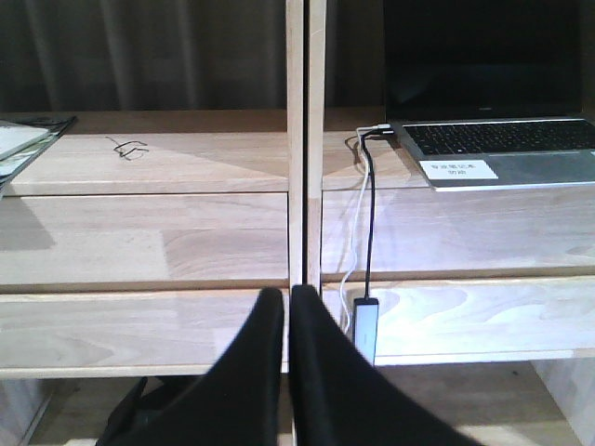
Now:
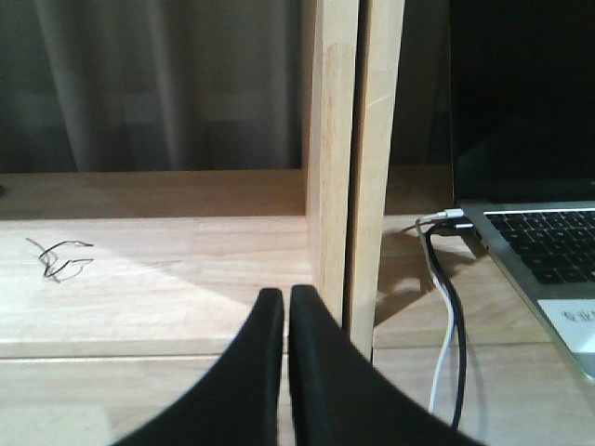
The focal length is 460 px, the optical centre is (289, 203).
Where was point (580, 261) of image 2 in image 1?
[453, 145]
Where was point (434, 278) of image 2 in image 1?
[361, 154]
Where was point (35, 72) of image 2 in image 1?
[93, 40]
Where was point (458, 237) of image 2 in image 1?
[385, 140]
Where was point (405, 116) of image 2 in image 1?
[362, 72]
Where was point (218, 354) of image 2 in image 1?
[231, 192]
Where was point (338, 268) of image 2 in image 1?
[299, 133]
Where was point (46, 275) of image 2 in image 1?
[121, 156]
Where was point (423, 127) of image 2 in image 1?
[376, 81]
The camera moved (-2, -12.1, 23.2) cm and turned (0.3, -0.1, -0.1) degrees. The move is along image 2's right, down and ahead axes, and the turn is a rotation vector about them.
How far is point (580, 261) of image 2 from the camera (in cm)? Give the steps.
Match in image 1: (453, 145)
Lens distortion: small
Corrected for the turn = (453, 145) rotated by (-0.3, 0.1, 0.1) degrees = (454, 148)
Parallax in x = 454 - 580 = -126 px
Pixels from centre = 454 - 289 = 165 px
Depth = (focal length * move right - pixels from centre * move ahead) / parallax = (460 * (-2) - 165 * 23.2) / (-126) = (-920 - 3828) / (-126) = -4748 / (-126) = 37.7 cm
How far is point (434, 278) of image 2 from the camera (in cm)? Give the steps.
Match in image 1: (361, 154)
Lens distortion: small
Corrected for the turn = (361, 154) rotated by (-0.3, 0.1, 0.1) degrees = (362, 157)
Parallax in y = 157 - 278 = -121 px
Pixels from centre = 157 - 203 = -46 px
Depth = (focal length * move down - pixels from centre * move ahead) / parallax = (460 * (-12.1) - (-46) * 23.2) / (-121) = (-5566 - (-1067.2)) / (-121) = -4498.8 / (-121) = 37.2 cm
